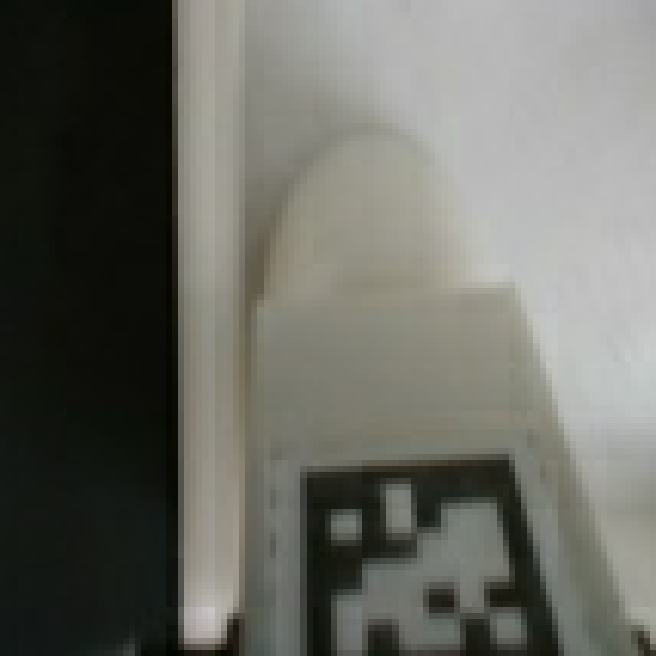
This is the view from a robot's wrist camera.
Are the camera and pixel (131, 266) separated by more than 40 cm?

no

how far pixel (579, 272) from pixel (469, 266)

Roughly 1.8 cm in a straight line.

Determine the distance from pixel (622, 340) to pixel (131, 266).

My estimate is 7.9 cm.

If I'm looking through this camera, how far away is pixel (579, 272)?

15.4 cm, roughly.

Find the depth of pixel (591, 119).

It's roughly 14.8 cm from the lens.

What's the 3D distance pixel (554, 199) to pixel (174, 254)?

It's about 6.0 cm.

